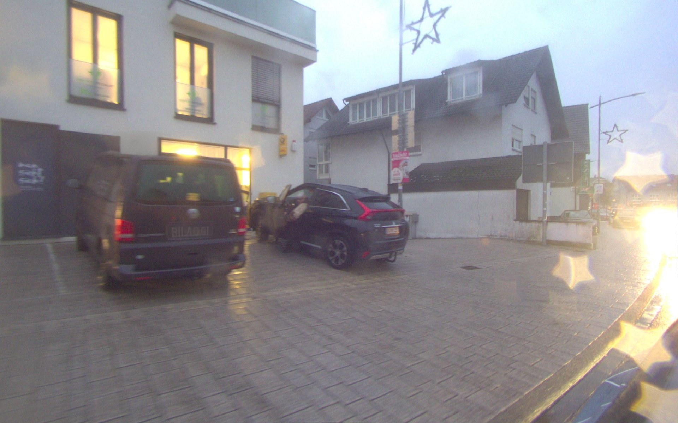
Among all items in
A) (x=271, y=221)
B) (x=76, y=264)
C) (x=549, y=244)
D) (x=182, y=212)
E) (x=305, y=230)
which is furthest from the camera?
(x=549, y=244)

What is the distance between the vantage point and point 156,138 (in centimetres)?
1006

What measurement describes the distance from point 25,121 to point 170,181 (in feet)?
21.0

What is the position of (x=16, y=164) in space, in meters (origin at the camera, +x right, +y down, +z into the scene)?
(-7.41, -0.96, 8.18)

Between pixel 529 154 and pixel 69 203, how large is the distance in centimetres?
1575

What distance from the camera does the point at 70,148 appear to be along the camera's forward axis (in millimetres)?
8660

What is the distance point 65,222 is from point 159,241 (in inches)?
238

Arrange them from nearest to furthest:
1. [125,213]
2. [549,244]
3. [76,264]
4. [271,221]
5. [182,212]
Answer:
[125,213] < [182,212] < [76,264] < [271,221] < [549,244]

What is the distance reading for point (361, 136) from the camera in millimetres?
25075

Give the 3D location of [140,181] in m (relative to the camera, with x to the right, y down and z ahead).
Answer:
(-2.47, -0.32, 4.47)

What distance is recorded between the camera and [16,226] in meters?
8.16

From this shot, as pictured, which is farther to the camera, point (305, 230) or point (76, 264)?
point (305, 230)

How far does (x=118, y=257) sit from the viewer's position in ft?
14.4

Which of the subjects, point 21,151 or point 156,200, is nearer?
point 156,200

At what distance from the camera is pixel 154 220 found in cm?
454

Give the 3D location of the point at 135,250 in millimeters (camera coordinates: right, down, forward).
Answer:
(-2505, 523, 4404)

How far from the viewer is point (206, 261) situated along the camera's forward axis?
16.2 feet

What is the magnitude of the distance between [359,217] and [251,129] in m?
6.52

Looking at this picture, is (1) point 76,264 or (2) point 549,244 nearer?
(1) point 76,264

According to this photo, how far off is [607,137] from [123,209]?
89.7ft

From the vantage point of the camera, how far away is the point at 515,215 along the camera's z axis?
1505cm

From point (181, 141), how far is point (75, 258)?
5.25 meters

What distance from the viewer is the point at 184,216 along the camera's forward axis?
15.8 feet
